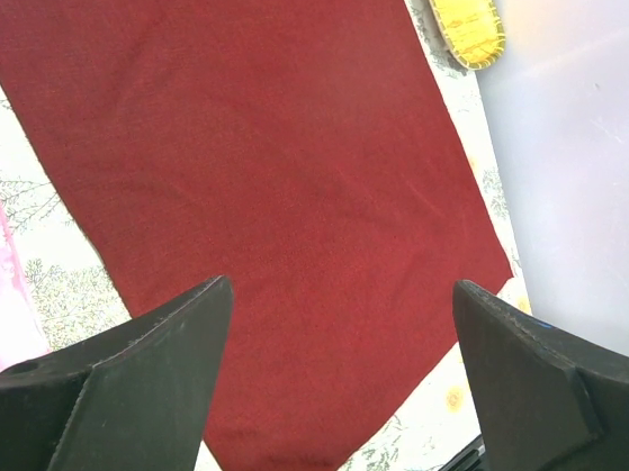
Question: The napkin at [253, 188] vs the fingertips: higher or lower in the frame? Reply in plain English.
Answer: In the frame, the napkin at [253, 188] appears higher than the fingertips.

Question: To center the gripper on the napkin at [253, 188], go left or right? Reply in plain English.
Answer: left

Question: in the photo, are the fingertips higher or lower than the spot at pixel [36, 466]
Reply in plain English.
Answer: The fingertips are higher in the photo.

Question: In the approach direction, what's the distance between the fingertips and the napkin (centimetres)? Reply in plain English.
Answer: About 22.4 centimetres, forward only.

